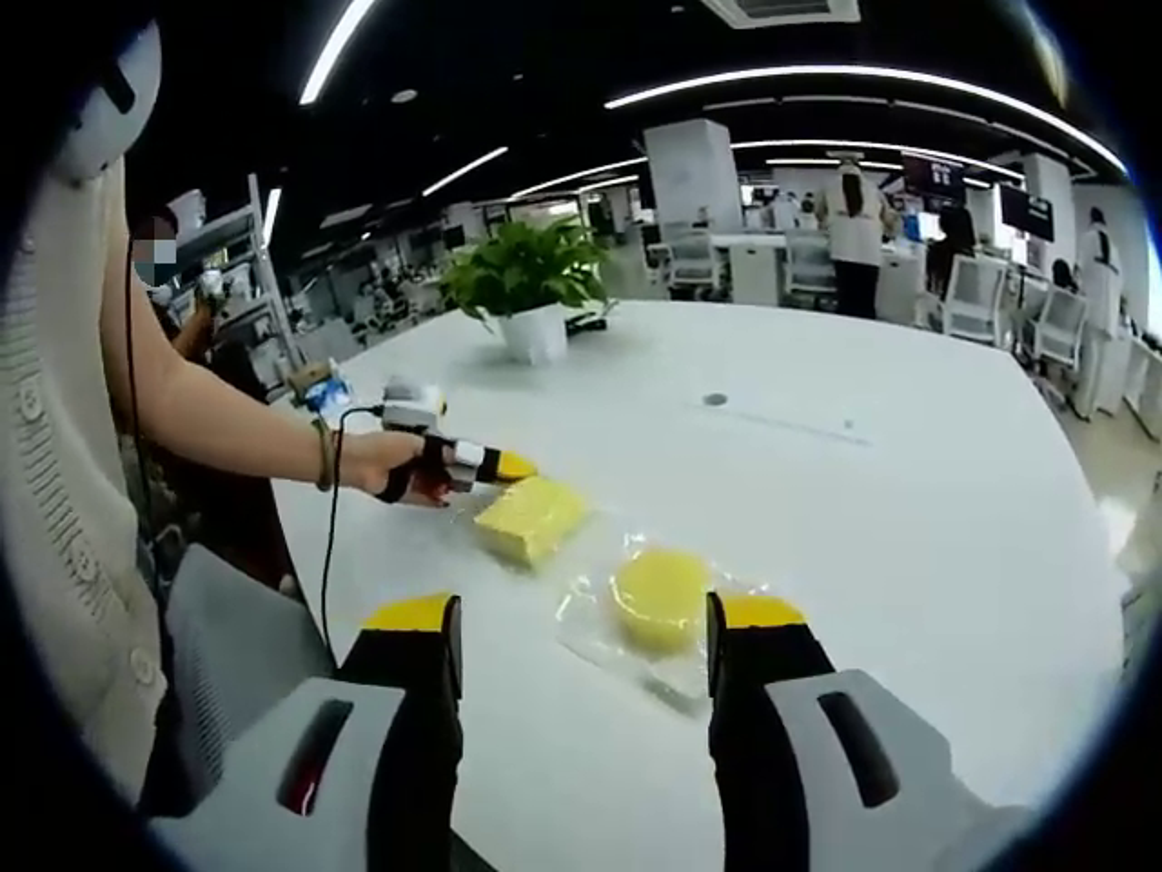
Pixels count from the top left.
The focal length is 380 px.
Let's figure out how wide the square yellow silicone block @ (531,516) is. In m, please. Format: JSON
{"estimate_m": 0.096}
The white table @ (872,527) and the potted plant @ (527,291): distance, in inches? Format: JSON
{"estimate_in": 28.5}
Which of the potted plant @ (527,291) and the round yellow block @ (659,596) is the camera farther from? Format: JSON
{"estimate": "potted plant"}
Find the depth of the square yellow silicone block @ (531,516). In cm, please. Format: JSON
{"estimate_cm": 36.4}
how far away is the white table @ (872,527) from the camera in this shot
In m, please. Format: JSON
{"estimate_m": 0.294}
